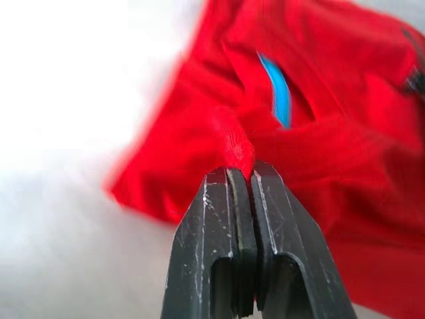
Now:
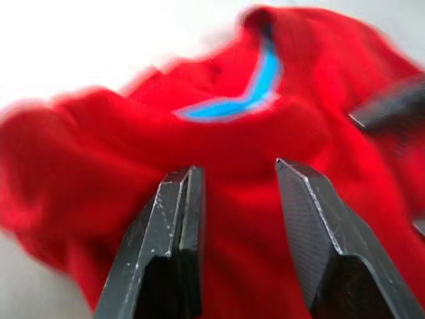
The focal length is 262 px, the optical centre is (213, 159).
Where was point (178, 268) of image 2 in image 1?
on the gripper
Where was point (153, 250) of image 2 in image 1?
on the gripper
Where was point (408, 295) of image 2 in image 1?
on the gripper
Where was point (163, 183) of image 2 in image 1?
on the gripper
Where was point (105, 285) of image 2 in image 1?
on the gripper
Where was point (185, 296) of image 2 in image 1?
on the gripper
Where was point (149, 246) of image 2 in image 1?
on the gripper
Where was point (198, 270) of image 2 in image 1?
on the gripper
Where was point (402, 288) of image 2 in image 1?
on the gripper
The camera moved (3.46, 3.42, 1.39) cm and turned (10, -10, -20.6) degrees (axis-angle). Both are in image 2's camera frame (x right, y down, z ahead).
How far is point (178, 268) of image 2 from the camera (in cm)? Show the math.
Match in image 1: it moves with the camera, so can't triangulate
Estimated depth ≈ 5.7 cm
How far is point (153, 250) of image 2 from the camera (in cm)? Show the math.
Match in image 1: it moves with the camera, so can't triangulate
Estimated depth ≈ 5.6 cm
